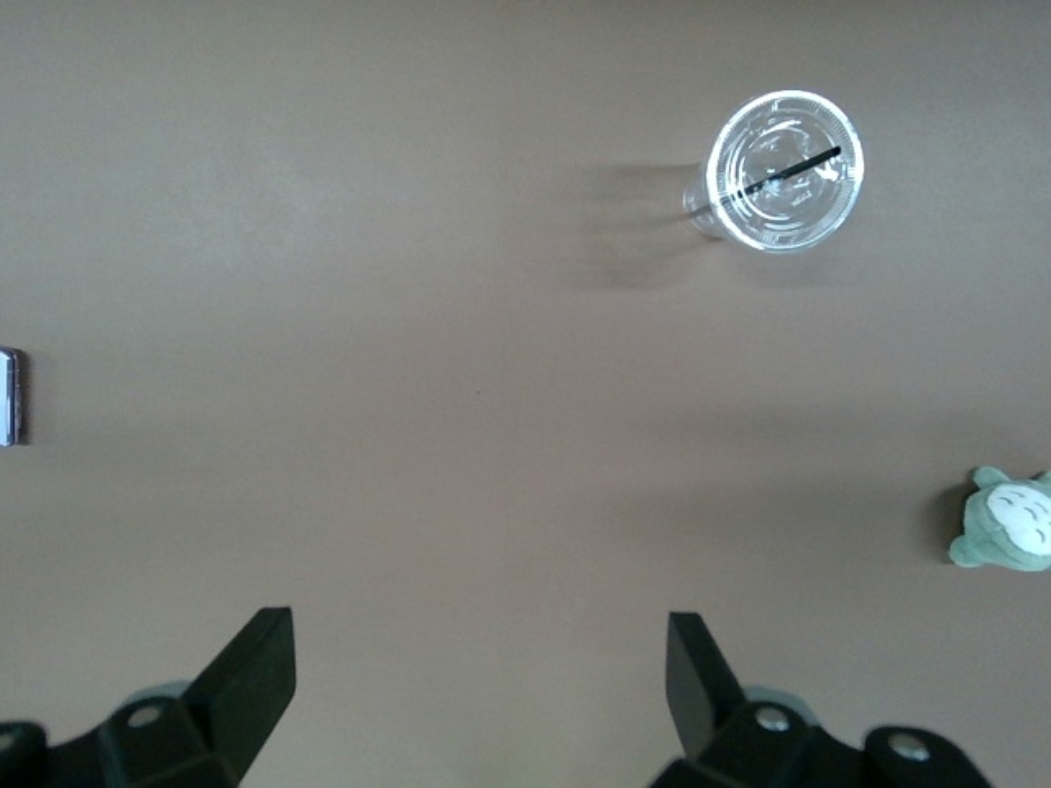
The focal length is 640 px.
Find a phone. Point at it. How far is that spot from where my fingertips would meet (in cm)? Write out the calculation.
Where the fingertips would meet: pixel (487, 627), depth: about 16.4 cm
Phone: pixel (9, 357), depth: about 54.6 cm
Ahead = object depth - fingertip depth = 54.6 - 16.4 = 38.2 cm
Right of the fingertips: about -44.1 cm
Down from the fingertips: about -9.4 cm
Distance = sqrt(ahead^2 + right^2 + down^2) = sqrt(38.2^2 + (-44.1)^2 + (-9.4)^2) = 59.1 cm
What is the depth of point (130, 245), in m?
0.54
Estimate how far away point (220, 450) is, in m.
0.57
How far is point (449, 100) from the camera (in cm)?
52.1
